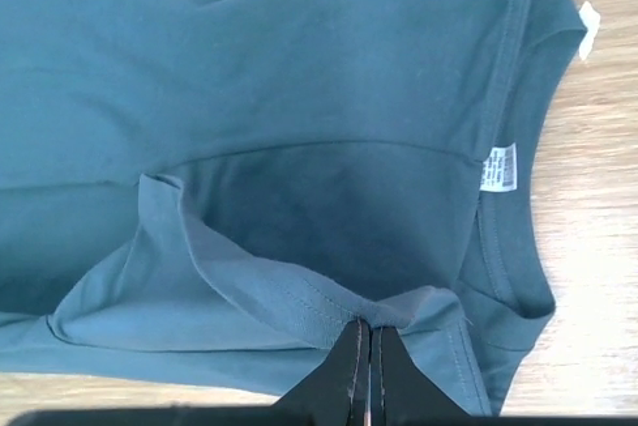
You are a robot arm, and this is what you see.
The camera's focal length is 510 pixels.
If the camera panned right, would the t-shirt at 212,175's distance from the centre of the view grow?
Answer: yes
After a pan to centre the t-shirt at 212,175 that goes twice as far as needed, on which side of centre does the t-shirt at 212,175 end up, right or left?
Answer: right
